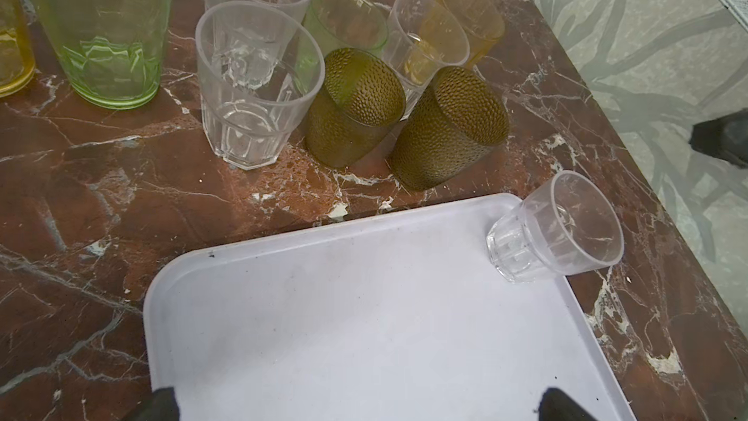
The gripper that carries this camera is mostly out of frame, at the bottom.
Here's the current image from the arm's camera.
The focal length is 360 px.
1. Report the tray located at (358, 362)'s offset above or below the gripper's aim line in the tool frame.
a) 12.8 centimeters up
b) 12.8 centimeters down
b) 12.8 centimeters down
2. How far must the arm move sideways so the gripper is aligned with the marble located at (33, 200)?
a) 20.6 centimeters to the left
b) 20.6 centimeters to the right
a) 20.6 centimeters to the left
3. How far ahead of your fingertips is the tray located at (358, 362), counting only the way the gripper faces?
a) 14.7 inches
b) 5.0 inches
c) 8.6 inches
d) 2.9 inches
b) 5.0 inches
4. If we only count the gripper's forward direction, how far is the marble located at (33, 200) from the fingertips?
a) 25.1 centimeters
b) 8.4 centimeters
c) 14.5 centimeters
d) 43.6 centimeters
c) 14.5 centimeters
